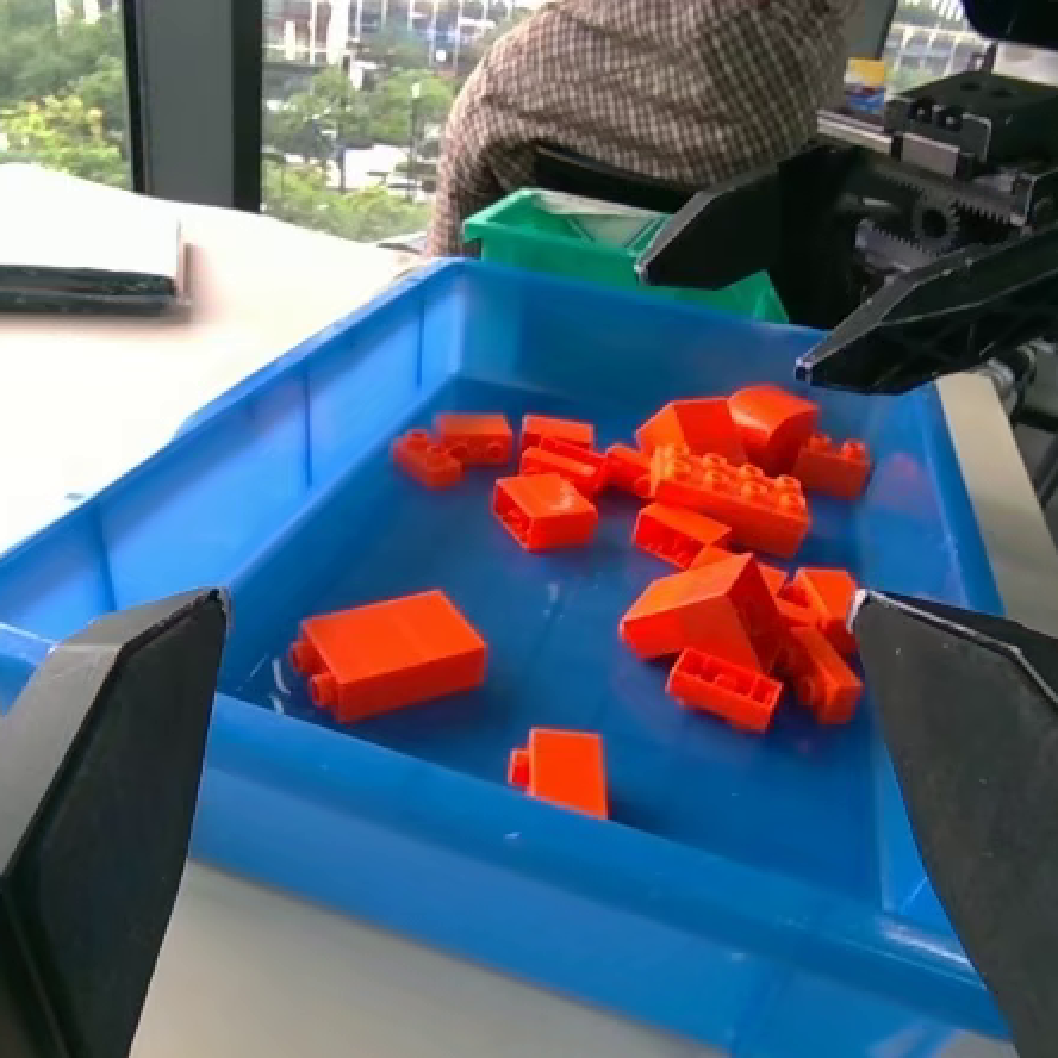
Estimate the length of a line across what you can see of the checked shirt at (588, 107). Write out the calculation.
Actual size ≈ 35.8 cm
Opposite edges: (441, 142), (847, 47)
Size in pixels = √((847 − 441)² + (142 − 47)²) = 417 px
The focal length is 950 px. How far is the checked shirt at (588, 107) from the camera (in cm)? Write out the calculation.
Depth = focal length × actual size / size in pixels = 950 × 35.8 / 417 = 81.6 cm
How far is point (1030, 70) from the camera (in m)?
0.25
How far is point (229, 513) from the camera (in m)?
0.28
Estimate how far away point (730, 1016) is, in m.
0.17
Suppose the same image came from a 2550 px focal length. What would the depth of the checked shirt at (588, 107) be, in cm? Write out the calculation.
Depth = focal length × actual size / size in pixels = 2550 × 35.8 / 417 = 218.9 cm
